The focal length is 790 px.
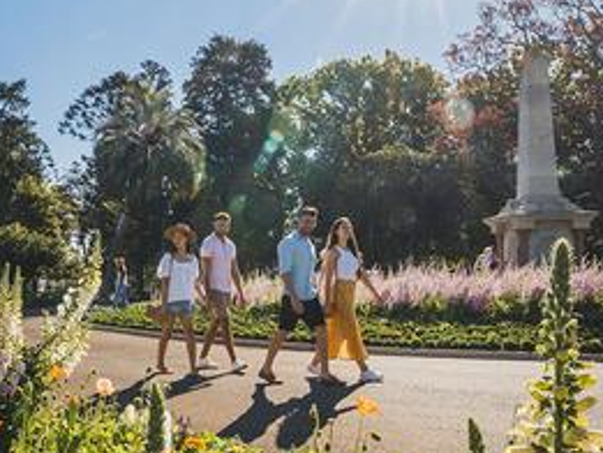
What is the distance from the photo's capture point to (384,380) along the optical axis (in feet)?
34.7

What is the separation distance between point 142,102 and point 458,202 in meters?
20.7

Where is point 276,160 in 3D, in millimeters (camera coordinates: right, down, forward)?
(-1947, -4600, 56067)

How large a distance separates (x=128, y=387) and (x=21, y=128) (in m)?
53.2

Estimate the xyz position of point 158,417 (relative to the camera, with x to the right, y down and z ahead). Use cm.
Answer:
(-26, 35, 141)

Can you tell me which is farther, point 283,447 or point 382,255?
point 382,255

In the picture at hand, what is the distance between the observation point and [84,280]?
19.7ft

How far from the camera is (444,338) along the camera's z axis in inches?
593

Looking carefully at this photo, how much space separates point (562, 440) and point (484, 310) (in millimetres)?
16836

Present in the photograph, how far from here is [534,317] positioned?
17.4m

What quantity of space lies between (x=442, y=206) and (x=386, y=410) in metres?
38.6

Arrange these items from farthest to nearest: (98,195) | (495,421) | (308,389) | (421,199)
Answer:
1. (98,195)
2. (421,199)
3. (308,389)
4. (495,421)

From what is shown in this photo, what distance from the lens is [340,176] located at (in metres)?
49.4

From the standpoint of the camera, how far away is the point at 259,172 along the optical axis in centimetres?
5593

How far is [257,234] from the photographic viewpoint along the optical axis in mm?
51288

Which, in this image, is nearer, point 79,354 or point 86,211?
point 79,354

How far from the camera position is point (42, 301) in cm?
4175

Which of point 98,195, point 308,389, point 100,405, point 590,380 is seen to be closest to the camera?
point 590,380

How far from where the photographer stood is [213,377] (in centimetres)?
1053

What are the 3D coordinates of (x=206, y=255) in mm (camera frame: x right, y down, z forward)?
(-1320, 402, 10733)

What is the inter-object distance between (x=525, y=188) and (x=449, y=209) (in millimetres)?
21959

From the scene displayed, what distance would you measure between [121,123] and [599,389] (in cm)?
4385

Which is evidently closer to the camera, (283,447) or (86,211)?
(283,447)
